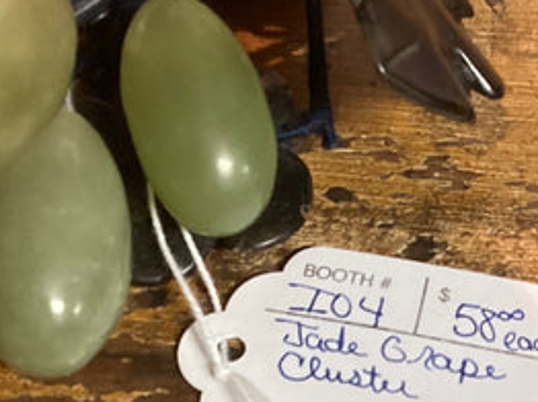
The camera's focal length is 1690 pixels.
The z-distance from the camera to the green jade grape @ (x=50, y=251) is 16.7 cm.
Relative to the camera, the white paper price tag sits at a depth of 18.6 cm.
Of the two, the spot at (x=220, y=263) and the spot at (x=29, y=251), the farther is the spot at (x=220, y=263).
The z-distance from the camera to the spot at (x=27, y=259) is 16.7 cm.
From where the picture was taken, the spot at (x=165, y=81) is about 17.0 cm away.
In the real scene, the green jade grape @ (x=50, y=251) and the white paper price tag @ (x=409, y=392) are separated by 4.4 cm, point to point.
Taking depth into account, the spot at (x=27, y=259) and the spot at (x=220, y=263) are 3.2 cm apart.
